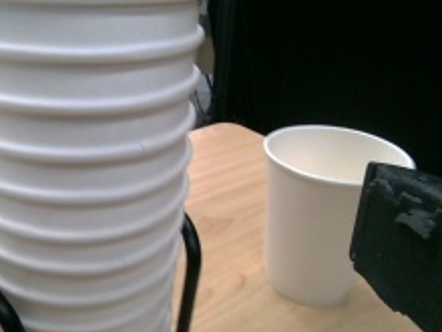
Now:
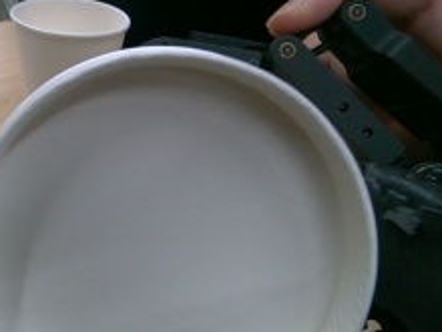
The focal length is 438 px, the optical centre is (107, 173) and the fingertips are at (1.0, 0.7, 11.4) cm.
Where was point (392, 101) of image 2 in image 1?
out of view
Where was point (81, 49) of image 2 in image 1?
[348, 199]
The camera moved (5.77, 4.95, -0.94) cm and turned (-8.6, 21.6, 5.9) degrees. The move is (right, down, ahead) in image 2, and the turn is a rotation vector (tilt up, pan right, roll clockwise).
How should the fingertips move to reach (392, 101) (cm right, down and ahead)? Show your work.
In image 1: out of view, so can't triangulate
Depth ~ 13.3 cm
Right of the camera = (x - centre x) * depth / focal length = (392 - 107) * 13.3 / 438 = 8.7 cm
Down from the camera = (y - centre y) * depth / focal length = (101 - 173) * 13.3 / 438 = -2.2 cm
Offset = (right, down, depth) - fingertips = (8.7, -2.2, 13.3) - (1.0, 0.7, 11.4) = (7.7, -2.9, 1.9) cm
If I closed now, would that point be between the fingertips? no
